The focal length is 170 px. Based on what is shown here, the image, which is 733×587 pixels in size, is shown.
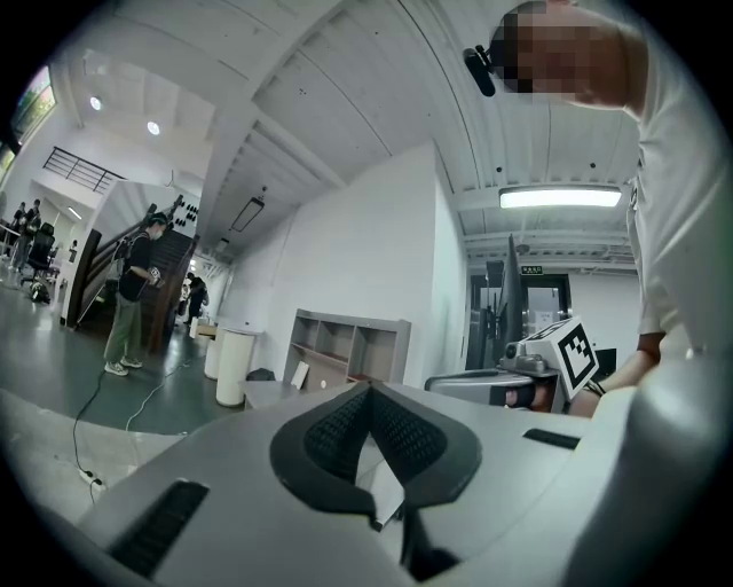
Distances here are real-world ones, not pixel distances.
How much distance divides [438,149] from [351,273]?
1.411 m

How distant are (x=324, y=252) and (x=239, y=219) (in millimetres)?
1920

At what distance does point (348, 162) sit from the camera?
1556 millimetres

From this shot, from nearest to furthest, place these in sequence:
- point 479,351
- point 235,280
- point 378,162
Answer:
point 479,351
point 378,162
point 235,280

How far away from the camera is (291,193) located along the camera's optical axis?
2.134 metres

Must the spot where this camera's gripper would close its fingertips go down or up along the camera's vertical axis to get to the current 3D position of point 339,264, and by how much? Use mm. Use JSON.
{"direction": "up", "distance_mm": 299}

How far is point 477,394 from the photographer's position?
0.130 m

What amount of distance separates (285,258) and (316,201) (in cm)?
84.6

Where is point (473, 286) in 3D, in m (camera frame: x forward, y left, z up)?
(3.061, -2.129, 0.170)

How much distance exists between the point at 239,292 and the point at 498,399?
397.8 cm

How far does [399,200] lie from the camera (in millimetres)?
1185

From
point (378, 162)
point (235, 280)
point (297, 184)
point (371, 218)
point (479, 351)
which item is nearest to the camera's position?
point (479, 351)

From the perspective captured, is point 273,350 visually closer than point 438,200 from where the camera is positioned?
No

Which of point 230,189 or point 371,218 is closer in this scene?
point 371,218

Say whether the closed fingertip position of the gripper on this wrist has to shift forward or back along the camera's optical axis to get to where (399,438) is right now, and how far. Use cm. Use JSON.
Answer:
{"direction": "back", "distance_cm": 3.8}

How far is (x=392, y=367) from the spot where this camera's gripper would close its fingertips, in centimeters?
69.4

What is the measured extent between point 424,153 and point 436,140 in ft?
0.778

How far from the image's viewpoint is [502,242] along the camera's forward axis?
2019mm

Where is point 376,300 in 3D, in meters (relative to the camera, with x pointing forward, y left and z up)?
(1.057, -0.069, -0.039)

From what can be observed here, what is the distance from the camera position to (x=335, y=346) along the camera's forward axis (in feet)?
3.794

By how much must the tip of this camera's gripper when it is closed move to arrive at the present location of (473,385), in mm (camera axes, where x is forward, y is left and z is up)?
(22, -91, -30)

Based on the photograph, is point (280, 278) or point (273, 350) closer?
point (273, 350)

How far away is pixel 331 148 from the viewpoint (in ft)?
4.619

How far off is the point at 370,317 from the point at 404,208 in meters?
0.795

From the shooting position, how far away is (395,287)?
3.288ft

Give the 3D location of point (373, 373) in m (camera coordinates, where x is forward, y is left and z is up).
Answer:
(0.936, -0.051, -0.449)

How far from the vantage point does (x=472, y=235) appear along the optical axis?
2.169 metres
